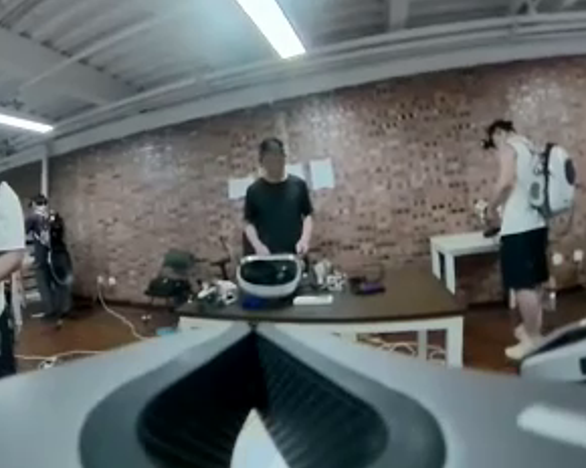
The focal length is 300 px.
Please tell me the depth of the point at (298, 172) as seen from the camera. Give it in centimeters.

The point at (298, 172) sits about 304.6 centimeters away.

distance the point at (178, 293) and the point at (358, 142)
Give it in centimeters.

Straight line: 241.6 centimeters.

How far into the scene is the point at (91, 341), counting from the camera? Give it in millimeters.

About 2489 millimeters.

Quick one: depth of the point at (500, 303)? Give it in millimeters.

The depth is 2753 millimeters.

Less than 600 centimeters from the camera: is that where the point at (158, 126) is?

yes

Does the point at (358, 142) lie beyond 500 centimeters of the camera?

no

